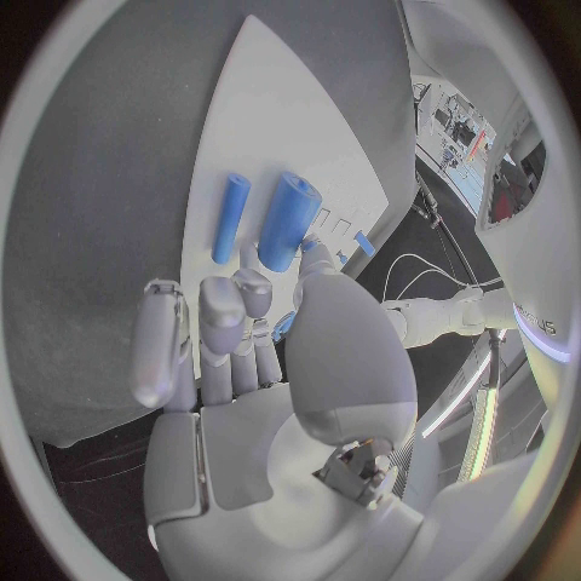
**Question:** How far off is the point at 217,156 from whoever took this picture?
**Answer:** ~74mm

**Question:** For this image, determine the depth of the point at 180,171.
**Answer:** ~69mm

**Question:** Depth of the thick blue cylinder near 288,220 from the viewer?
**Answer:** ~112mm

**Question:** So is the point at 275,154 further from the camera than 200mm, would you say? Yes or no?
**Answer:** no

